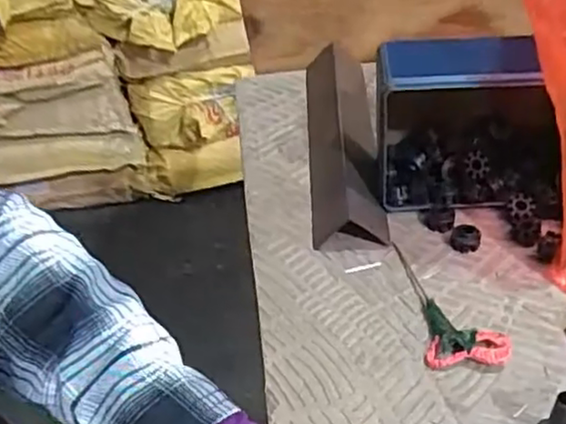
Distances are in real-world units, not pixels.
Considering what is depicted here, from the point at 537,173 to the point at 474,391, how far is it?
0.183 metres

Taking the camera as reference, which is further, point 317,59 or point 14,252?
point 317,59

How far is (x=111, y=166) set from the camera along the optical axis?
190.4 cm

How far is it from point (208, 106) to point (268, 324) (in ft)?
5.092

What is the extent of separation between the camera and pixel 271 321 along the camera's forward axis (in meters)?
0.392

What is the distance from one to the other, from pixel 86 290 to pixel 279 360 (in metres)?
0.110

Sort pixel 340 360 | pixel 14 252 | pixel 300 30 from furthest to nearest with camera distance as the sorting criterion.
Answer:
pixel 300 30 > pixel 340 360 > pixel 14 252

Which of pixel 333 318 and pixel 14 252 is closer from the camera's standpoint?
pixel 14 252

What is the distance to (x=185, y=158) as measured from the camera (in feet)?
6.465

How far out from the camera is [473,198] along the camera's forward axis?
45.3 cm

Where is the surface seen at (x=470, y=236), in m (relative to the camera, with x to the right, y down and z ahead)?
(0.121, 0.016, 0.423)

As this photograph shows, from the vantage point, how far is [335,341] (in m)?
0.377

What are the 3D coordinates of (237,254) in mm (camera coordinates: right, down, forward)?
(-108, 109, 1682)

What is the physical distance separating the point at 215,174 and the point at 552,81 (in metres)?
1.643

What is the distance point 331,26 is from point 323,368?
1.175 ft

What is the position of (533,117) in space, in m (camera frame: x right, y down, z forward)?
(0.175, -0.065, 0.466)

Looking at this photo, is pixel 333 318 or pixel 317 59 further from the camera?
pixel 317 59

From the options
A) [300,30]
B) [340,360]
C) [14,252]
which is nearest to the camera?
[14,252]

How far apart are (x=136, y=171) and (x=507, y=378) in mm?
1699

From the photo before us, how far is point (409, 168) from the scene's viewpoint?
0.464 meters

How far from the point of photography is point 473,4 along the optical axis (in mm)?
611

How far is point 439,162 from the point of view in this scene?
1.527 feet

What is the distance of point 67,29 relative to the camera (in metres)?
1.753
